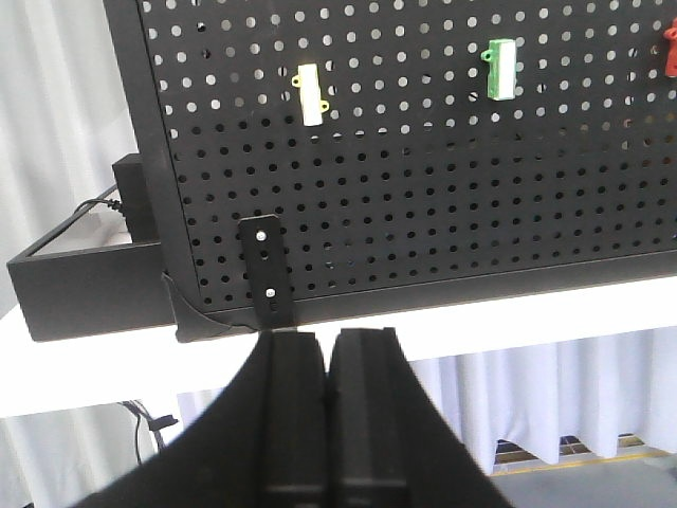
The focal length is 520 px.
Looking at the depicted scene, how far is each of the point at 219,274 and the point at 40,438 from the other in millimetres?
1147

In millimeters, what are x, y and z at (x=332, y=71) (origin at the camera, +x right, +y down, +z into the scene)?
(5, -108, 347)

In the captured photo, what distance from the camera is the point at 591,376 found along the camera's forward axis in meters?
1.26

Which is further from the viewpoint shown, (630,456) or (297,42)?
(630,456)

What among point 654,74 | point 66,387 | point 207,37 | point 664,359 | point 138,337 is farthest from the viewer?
point 664,359

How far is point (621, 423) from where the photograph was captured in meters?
1.34

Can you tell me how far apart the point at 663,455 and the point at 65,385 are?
1.46 m

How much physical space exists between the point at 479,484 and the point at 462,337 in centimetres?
33.6

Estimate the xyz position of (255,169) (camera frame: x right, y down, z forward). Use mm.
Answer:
(-49, -45, 365)

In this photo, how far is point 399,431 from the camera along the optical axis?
81mm

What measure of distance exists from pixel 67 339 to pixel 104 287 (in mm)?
58

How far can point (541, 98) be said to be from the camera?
360 millimetres

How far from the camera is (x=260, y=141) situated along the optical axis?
35.9cm

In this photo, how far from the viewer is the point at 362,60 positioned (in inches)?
13.62

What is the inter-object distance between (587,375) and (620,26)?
1.13m

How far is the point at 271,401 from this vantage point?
3.50 inches

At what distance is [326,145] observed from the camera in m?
0.36

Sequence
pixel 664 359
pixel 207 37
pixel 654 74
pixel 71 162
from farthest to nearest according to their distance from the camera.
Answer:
pixel 664 359 → pixel 71 162 → pixel 654 74 → pixel 207 37

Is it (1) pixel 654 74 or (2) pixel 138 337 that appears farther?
(2) pixel 138 337

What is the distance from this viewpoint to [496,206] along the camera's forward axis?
383mm

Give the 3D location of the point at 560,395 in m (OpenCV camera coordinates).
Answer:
(0.585, 0.402, 1.308)

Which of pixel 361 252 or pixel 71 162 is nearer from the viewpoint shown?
pixel 361 252

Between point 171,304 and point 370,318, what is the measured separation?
152 mm
